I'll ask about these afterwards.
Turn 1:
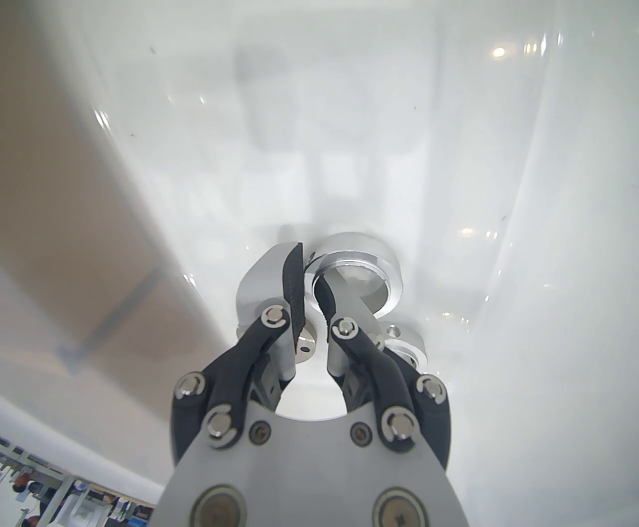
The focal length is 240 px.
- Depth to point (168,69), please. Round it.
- about 8 centimeters
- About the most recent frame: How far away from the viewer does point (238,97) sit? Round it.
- about 9 centimeters
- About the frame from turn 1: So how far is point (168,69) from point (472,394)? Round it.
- about 27 centimeters
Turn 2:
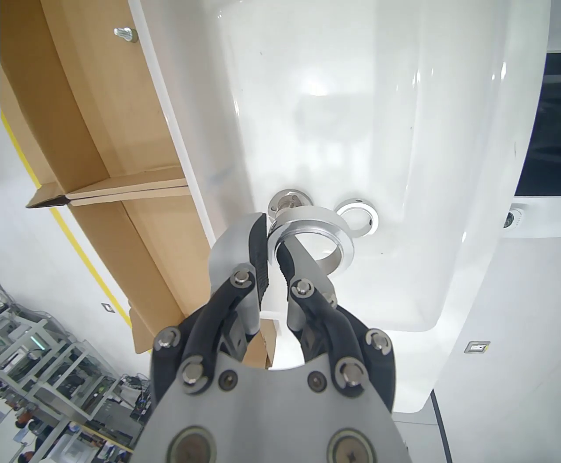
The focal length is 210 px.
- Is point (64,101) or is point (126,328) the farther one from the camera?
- point (126,328)
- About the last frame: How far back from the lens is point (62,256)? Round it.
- about 170 centimeters
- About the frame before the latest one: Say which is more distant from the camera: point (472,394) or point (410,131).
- point (472,394)
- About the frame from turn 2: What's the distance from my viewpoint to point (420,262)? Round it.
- about 25 centimeters
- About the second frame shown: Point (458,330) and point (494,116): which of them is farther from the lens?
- point (458,330)
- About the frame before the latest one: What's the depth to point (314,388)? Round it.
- about 21 centimeters
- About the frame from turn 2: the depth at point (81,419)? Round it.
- about 265 centimeters
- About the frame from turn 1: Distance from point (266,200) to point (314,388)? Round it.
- about 17 centimeters
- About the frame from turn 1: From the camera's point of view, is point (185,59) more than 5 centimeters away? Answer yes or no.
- yes
